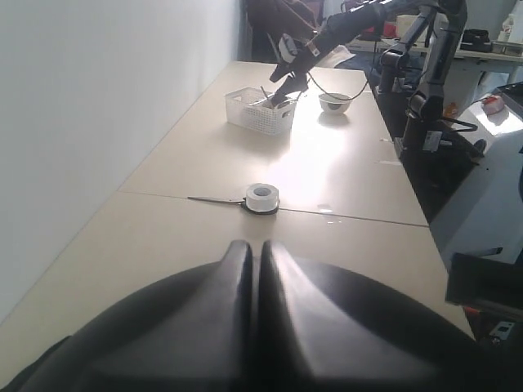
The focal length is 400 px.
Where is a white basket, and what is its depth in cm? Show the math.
Location: (260, 110)
Edge pixels: (225, 100), (292, 120)
Size in the image = sqrt((292 - 225)^2 + (120 - 100)^2) = 70 px
Real size ≈ 19.1 cm
Depth = focal length * real size / size in the image = 400 * 19.1 / 70 = 109.1 cm
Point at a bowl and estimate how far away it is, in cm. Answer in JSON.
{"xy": [335, 101], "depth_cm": 124.1}
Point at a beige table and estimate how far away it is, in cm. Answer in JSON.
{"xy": [164, 237], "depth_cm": 64.5}
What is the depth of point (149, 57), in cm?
84.1
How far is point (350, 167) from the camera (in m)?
0.930
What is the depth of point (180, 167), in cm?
85.9
